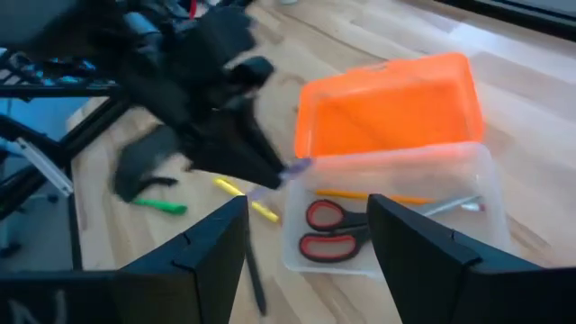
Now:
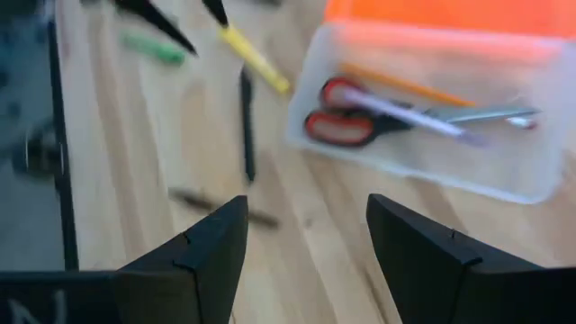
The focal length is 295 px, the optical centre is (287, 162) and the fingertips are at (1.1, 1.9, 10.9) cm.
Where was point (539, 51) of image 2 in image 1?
[461, 151]
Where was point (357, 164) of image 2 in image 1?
[352, 277]
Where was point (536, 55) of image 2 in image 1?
[460, 154]
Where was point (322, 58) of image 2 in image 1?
[300, 188]
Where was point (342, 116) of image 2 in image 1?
[328, 234]
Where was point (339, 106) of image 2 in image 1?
[324, 225]
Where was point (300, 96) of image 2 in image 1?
[289, 223]
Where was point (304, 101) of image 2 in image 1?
[294, 227]
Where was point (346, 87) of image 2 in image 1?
[326, 208]
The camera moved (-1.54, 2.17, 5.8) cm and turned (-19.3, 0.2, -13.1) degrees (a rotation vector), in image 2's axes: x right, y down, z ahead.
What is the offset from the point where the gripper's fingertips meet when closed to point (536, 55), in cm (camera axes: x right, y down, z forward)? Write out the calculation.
Match in image 1: (460, 154)
Lens distortion: small
Without the rotation = (460, 154) rotated by (19.3, -0.2, 13.1) degrees = (475, 93)
Parallax in x = 475 - 536 = -61 px
Pixels from centre = 475 - 287 = 188 px
Depth = (focal length · move right - pixels from centre · move ahead) / parallax = (295 · (-1.54) - 188 · 5.8) / (-61) = (-454.3 - 1090.4) / (-61) = -1544.7 / (-61) = 25.3 cm
Right of the camera ≈ 21.8 cm
Down from the camera ≈ -9.3 cm
From the fingertips = (right, down, depth) - fingertips = (21.8, -9.3, 25.3) - (1.1, 1.9, 10.9) = (20.7, -11.2, 14.4) cm
Would closing now pinch that exact spot? no
